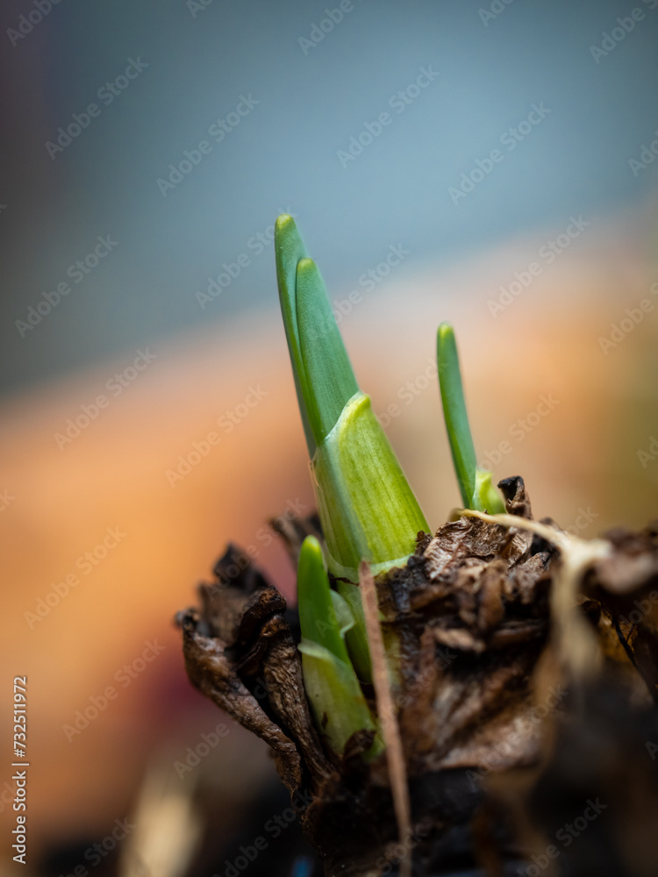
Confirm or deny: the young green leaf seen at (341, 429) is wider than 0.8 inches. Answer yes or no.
No.
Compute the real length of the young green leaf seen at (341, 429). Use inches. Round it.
2
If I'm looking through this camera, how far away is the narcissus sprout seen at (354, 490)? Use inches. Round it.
3
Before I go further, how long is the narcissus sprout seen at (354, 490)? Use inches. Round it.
2
